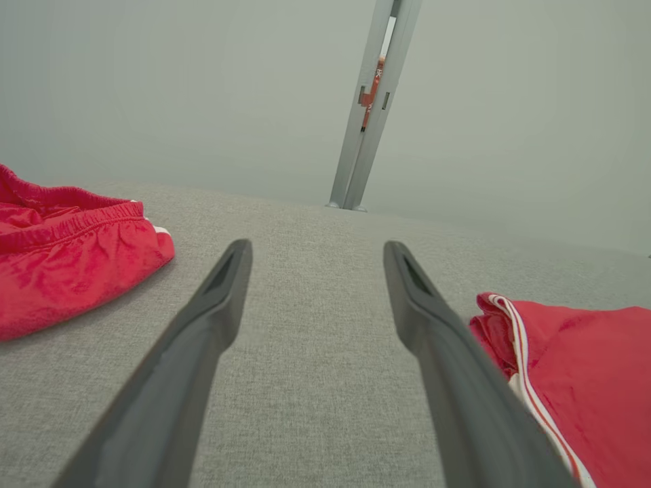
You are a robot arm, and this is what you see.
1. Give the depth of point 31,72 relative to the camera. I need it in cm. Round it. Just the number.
55
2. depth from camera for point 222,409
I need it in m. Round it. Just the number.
0.19
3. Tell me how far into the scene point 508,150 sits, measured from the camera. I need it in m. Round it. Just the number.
0.75
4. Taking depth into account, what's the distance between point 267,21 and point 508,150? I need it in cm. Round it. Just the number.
58
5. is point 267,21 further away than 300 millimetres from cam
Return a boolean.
true
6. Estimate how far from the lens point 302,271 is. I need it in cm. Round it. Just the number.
31
